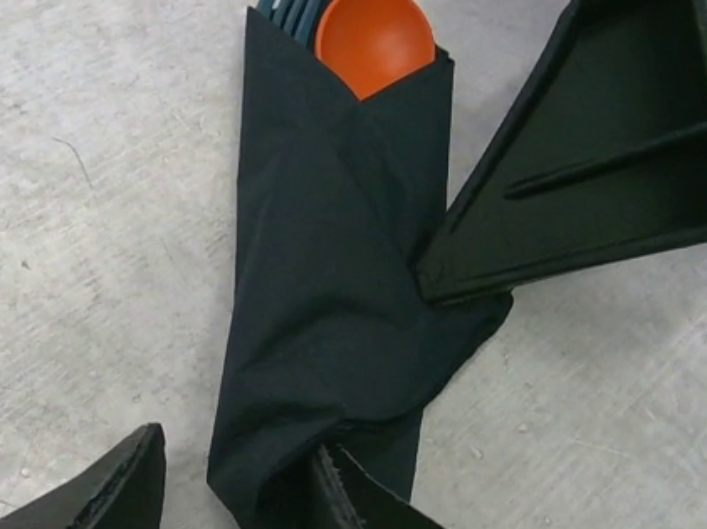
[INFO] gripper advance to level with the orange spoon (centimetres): 14
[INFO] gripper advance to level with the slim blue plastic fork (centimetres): 15
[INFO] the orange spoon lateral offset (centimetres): right 4
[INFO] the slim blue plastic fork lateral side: right
